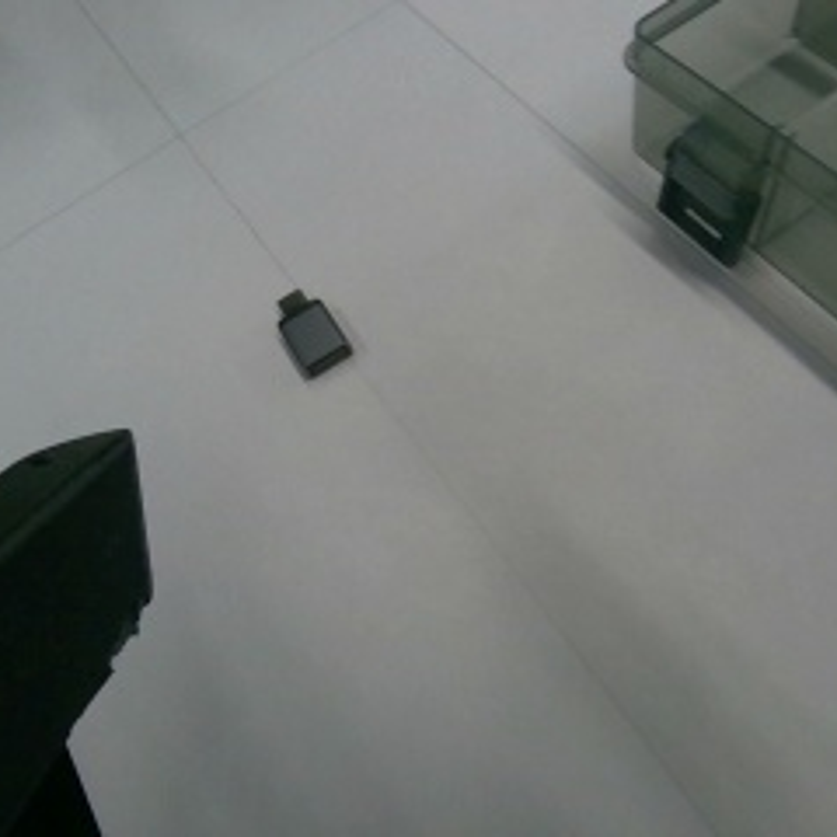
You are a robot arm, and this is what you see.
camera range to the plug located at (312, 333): 20.6 cm.
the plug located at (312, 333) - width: 1.5 cm.
